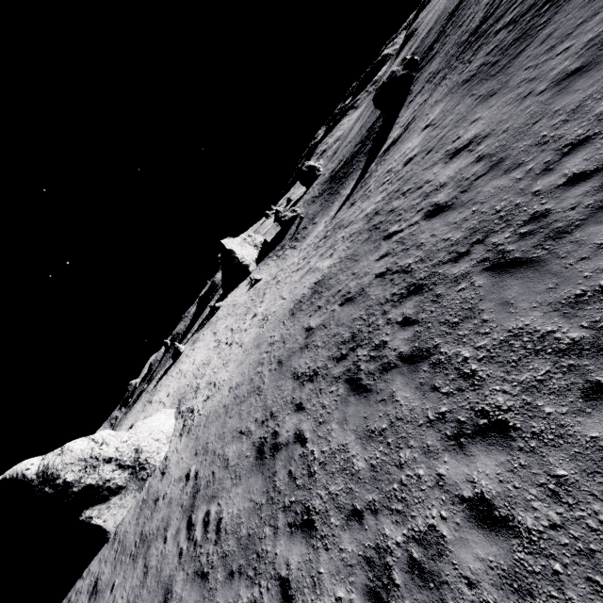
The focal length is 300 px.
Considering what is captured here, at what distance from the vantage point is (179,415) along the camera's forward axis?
68.9ft

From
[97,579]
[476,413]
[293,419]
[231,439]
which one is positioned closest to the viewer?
[476,413]

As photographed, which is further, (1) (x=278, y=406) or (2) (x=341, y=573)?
(1) (x=278, y=406)

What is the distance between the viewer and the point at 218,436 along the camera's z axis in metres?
13.1

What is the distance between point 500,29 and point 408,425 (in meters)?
19.5

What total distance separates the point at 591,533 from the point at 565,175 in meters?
5.88

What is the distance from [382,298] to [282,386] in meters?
4.95

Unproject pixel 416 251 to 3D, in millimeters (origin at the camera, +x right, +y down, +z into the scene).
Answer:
(3409, -1489, 8906)

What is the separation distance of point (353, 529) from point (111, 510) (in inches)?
637

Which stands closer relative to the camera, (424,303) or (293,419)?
(424,303)

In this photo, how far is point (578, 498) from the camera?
3.14 m

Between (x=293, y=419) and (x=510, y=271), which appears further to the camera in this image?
(x=293, y=419)

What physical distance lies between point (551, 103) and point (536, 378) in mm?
7421

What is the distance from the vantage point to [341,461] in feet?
20.7

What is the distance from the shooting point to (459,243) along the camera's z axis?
7.37 m

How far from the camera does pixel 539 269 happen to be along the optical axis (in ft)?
16.6

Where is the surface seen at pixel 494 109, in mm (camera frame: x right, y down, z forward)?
(6466, -6434, 10117)

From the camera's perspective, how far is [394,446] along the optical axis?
215 inches

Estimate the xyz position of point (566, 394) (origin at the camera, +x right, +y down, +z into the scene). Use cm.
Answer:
(330, 115, 375)

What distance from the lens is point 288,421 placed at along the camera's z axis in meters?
9.08

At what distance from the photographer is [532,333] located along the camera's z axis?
14.9 ft

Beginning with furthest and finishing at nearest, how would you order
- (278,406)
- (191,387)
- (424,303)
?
1. (191,387)
2. (278,406)
3. (424,303)

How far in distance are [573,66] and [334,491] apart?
1151 cm
